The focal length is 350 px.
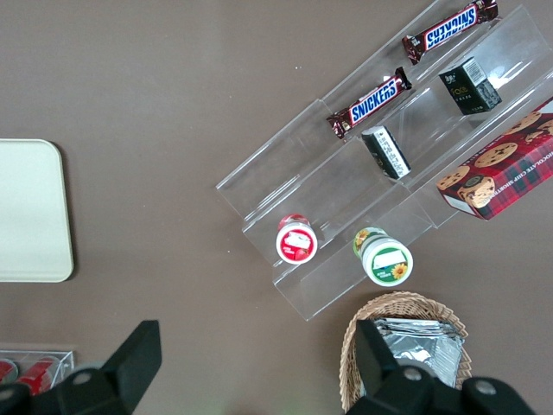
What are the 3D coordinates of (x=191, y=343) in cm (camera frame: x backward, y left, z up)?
(-65.4, 17.2, -26.4)

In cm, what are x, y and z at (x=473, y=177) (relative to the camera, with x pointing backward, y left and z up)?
(-38.0, -21.1, 3.0)

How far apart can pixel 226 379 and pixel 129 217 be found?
36.2 cm

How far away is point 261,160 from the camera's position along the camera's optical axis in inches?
23.15

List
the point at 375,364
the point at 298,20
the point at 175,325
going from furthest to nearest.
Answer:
the point at 175,325 > the point at 298,20 > the point at 375,364

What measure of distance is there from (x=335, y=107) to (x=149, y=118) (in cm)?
31.1

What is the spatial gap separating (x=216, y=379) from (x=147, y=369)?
61.1cm

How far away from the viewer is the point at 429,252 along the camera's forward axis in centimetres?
62.9

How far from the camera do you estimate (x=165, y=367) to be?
658 mm

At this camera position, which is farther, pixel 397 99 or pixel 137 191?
pixel 137 191

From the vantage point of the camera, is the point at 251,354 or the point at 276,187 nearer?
the point at 276,187

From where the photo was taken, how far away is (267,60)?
0.557 meters

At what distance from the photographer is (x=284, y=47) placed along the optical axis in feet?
1.817

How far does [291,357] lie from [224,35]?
0.585m

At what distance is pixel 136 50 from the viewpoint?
553mm

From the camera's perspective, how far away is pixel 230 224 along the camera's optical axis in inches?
24.09

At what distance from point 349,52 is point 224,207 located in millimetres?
333

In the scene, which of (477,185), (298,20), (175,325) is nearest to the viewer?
(477,185)

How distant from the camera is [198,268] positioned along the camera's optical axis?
0.626 m

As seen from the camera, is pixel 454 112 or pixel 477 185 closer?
pixel 477 185

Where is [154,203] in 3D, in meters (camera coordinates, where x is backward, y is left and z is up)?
(-0.602, 0.224, 0.002)

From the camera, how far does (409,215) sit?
1.746ft

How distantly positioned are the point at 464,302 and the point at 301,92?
1.606 ft
